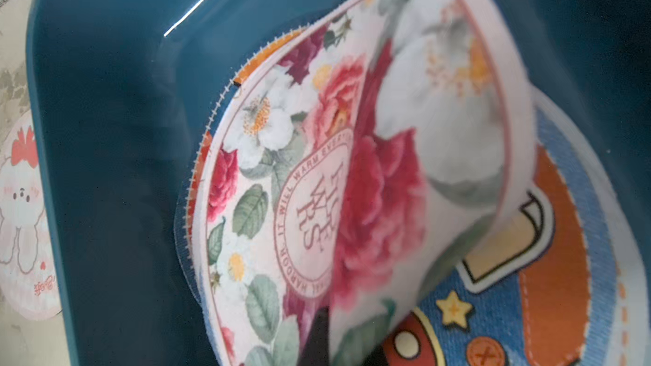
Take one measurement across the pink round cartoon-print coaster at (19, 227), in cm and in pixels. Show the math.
True span ~ 16.9 cm
Edge pixels: (4, 141), (32, 319)
Apparent span = sqrt((32 - 4)**2 + (319 - 141)**2) = 180 px
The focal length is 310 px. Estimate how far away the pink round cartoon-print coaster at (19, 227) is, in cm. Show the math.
Distance = focal length * true span / apparent span = 310 * 16.9 / 180 = 29.1 cm
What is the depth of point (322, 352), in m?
0.075
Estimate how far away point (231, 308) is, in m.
0.148
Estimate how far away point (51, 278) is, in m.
0.271
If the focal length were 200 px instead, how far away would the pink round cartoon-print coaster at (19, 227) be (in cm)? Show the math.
Distance = focal length * true span / apparent span = 200 * 16.9 / 180 = 18.8 cm
